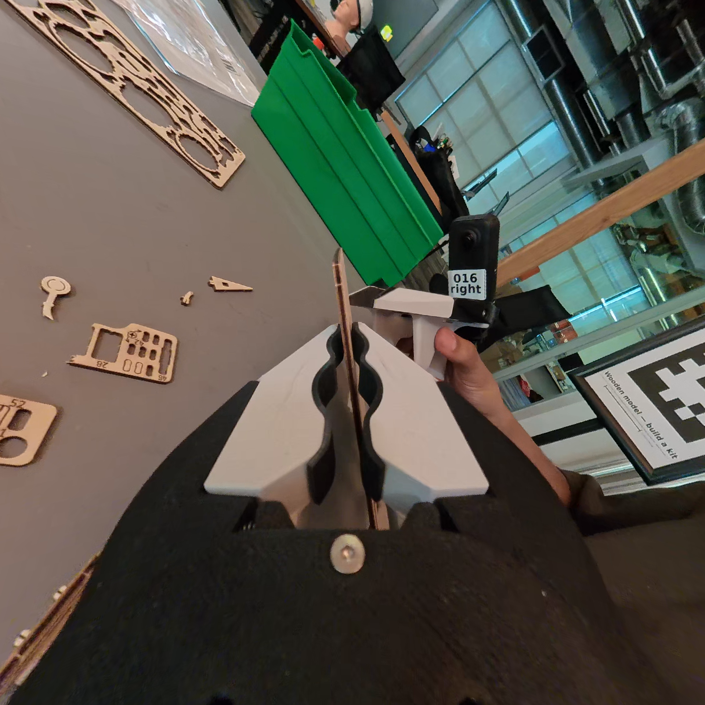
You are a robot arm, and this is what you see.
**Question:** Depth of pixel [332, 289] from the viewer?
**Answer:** 33.4 cm.

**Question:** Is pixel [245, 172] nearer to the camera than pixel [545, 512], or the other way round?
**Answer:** Pixel [545, 512].

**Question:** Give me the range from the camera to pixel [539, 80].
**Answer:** 437.6 cm.

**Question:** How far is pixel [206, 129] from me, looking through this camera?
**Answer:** 27.7 cm.

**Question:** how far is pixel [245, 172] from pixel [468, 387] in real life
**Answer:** 30.5 cm.

